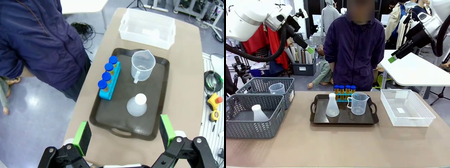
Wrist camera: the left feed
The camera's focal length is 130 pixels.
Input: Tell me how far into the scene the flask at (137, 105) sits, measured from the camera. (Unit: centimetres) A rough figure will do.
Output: 43 cm
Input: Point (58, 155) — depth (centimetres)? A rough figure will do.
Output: 9 cm
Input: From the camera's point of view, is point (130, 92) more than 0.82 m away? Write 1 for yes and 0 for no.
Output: 0
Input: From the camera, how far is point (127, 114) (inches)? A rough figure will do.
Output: 21 in
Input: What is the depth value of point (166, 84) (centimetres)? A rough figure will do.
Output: 53 cm
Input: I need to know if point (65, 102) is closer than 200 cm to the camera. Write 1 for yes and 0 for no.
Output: 1
